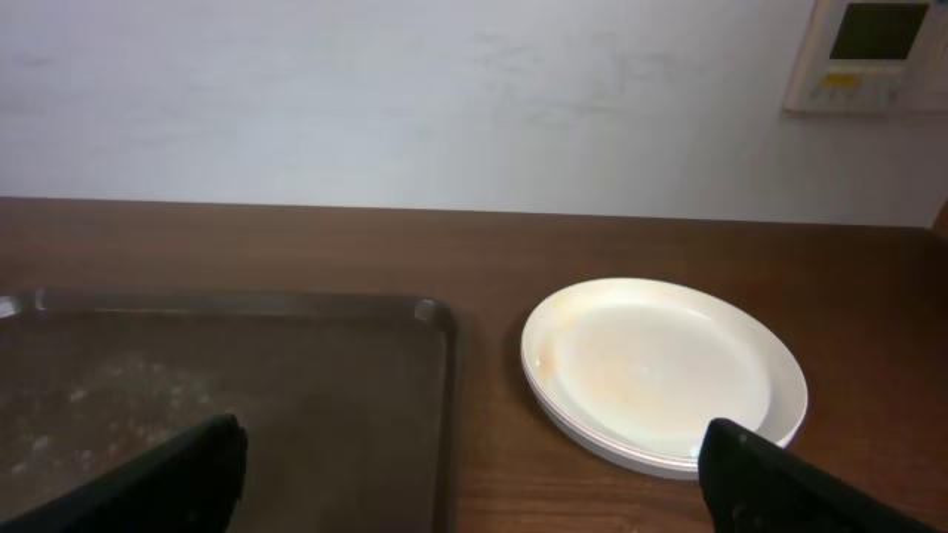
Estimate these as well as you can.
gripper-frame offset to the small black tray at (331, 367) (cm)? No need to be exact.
Left 11 cm, down 15 cm, forward 22 cm.
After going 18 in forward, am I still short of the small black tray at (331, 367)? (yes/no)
No.
